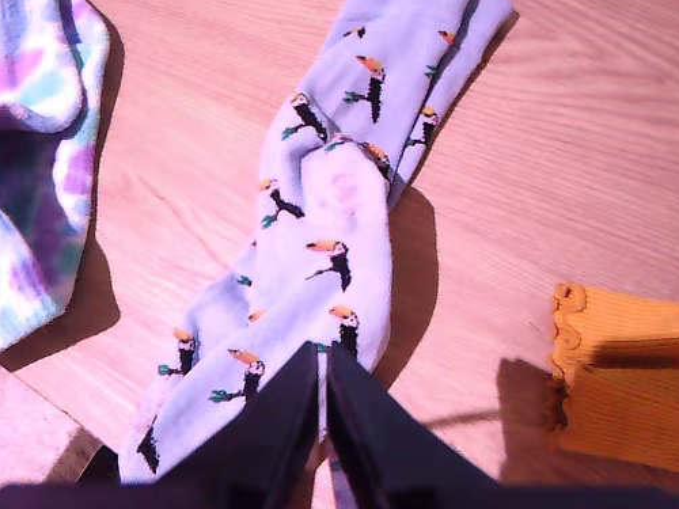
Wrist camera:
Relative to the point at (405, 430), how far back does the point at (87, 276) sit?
Roughly 8.8 in farther from the camera.
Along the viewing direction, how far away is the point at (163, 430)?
Close to 9.2 in.
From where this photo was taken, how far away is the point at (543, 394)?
10.7 in from the camera.
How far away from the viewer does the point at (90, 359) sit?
Depth: 12.0 in.
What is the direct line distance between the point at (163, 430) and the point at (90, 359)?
About 3.7 in.
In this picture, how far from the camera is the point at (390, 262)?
9.5 in or so.
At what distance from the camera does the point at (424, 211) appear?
Approximately 11.8 in.
